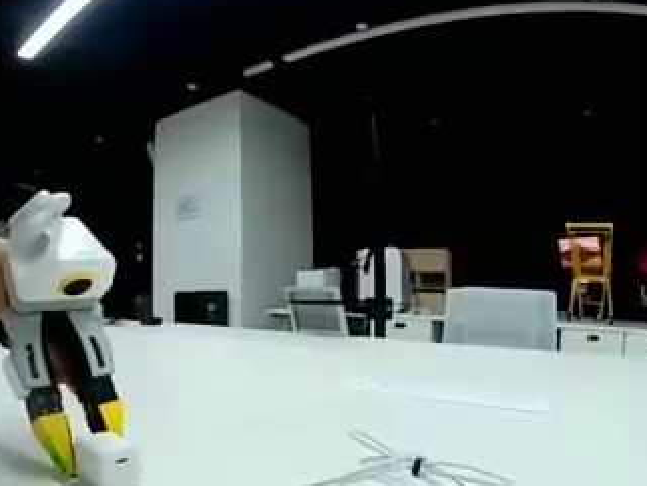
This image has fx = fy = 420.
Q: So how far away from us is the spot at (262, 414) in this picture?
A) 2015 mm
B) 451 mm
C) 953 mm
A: B
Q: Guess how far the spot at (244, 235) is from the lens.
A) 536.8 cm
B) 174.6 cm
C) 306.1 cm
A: C
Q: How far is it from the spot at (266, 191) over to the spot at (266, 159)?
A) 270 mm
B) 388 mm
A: A
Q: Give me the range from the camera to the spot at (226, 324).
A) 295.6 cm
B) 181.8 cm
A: A
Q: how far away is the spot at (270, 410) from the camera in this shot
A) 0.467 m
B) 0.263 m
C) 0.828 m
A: A
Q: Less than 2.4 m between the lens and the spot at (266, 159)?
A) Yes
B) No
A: B
